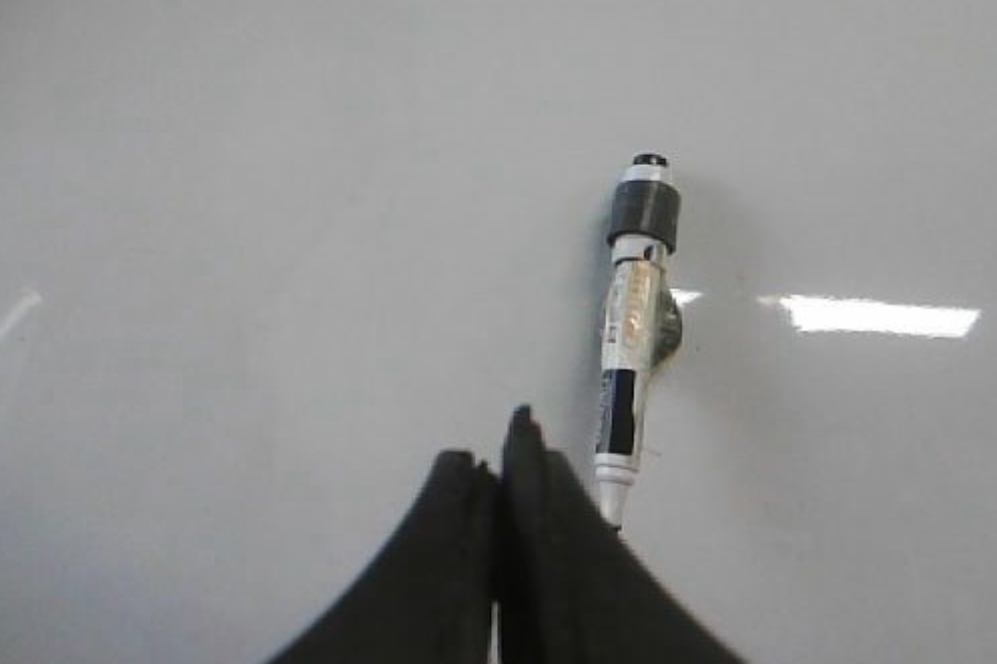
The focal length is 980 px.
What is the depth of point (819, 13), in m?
0.365
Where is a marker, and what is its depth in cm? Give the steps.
Location: (634, 346)
Edges: (631, 487), (652, 154)
Apparent span = √((652 − 631)² + (487 − 154)²) = 334 px
Physical span ≈ 11.8 cm
Distance from the camera = focal length × physical span / apparent span = 980 × 11.8 / 334 = 34.6 cm
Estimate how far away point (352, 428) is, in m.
0.362
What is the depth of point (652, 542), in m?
0.351
